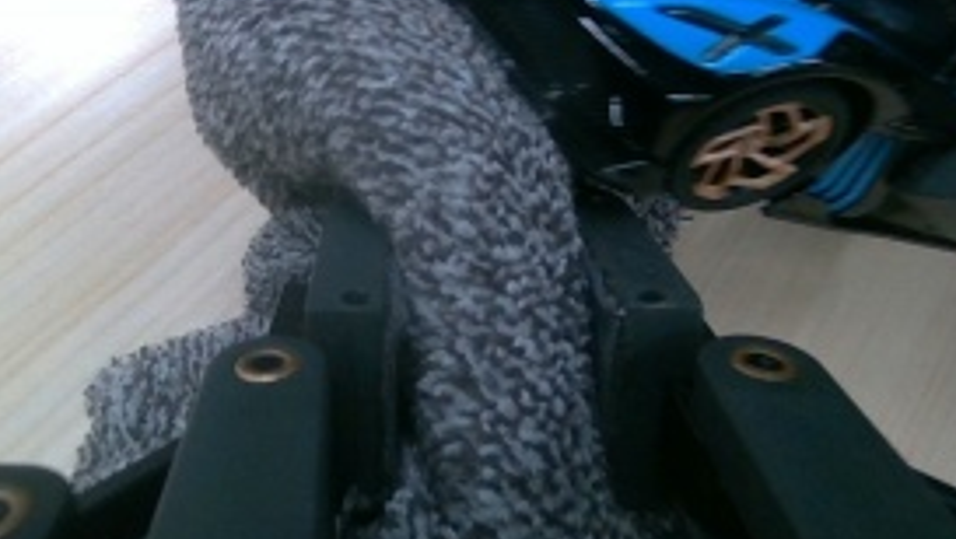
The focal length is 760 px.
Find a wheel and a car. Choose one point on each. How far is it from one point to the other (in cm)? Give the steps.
Wheel: pixel (768, 138), depth ≈ 8.1 cm
Car: pixel (768, 29), depth ≈ 7.8 cm
Offset across the image ≈ 1.1 cm
Depth offset = 8.1 − 7.8 = 0.3 cm
Total distance = √(offset across the image² + depth offset²) = √(1.1² + 0.3²) = 1.1 cm
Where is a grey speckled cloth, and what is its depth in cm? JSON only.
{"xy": [351, 92], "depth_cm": 7.8}
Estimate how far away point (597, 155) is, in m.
0.076
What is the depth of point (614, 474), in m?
0.071
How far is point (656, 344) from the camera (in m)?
0.069
